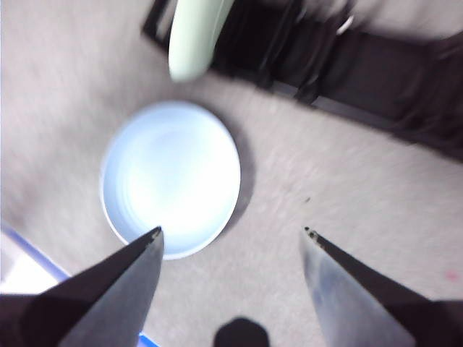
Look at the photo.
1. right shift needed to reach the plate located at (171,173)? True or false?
false
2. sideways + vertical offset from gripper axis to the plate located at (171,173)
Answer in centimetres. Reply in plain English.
To line the gripper up with the plate located at (171,173) in its own frame, it should move 9 centimeters to the left and 9 centimeters down.
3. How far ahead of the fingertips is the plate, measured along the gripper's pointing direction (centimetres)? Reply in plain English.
Ignoring sideways offset, the plate is ahead of the fingertips along the gripper's axis by 30 centimeters.
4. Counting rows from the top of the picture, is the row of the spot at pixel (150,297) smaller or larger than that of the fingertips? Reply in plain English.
The row number is larger for the spot at pixel (150,297).
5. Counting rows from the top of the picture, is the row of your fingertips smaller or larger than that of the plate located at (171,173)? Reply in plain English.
The row number is larger for the fingertips.
